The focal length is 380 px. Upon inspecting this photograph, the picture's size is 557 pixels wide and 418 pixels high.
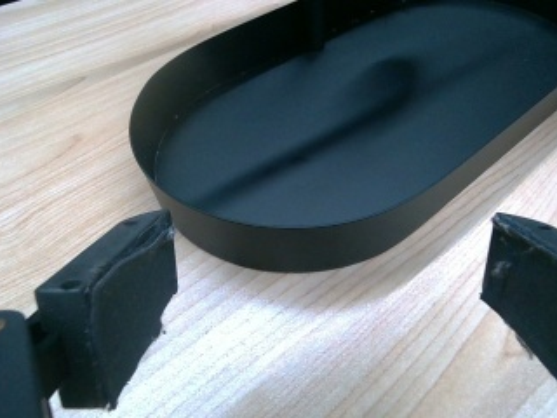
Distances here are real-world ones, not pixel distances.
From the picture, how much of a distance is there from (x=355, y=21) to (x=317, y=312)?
225 mm

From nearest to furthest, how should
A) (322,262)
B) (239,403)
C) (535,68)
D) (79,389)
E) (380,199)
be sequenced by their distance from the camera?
(79,389) → (239,403) → (322,262) → (380,199) → (535,68)

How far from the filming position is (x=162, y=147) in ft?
0.666

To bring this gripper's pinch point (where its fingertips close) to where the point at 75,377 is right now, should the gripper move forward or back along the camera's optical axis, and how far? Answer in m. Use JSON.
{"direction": "back", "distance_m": 0.045}

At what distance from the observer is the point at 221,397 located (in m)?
0.125

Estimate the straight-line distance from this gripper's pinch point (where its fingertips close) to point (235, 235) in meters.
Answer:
0.038

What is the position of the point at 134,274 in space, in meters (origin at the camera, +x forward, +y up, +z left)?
(0.077, -0.013, 0.029)

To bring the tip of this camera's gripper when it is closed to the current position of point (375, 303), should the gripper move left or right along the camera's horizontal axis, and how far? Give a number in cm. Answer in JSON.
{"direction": "right", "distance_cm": 2.2}

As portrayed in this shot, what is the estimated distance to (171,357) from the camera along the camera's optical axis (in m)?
0.134

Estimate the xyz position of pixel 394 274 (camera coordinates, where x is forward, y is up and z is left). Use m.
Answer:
(0.148, -0.026, -0.046)

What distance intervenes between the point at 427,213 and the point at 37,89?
10.06 inches

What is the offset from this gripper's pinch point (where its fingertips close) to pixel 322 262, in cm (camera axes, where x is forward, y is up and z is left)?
(3.2, -1.3, -0.3)

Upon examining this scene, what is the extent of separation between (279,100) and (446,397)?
170 mm

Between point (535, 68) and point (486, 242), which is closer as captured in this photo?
point (486, 242)

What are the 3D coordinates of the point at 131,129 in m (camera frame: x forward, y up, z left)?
(0.167, 0.034, 0.064)

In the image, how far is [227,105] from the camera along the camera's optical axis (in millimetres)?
221

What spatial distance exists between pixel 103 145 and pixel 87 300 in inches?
6.65

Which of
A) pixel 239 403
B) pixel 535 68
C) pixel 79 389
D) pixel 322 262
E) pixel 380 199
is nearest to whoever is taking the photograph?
pixel 79 389

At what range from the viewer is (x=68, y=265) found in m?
0.072

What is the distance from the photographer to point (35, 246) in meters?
0.171

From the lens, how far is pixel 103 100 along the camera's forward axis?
240 mm

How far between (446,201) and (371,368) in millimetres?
78

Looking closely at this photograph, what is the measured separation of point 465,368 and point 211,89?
193 mm

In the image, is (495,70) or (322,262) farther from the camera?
(495,70)

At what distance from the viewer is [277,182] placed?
18.1cm

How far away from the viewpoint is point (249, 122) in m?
0.210
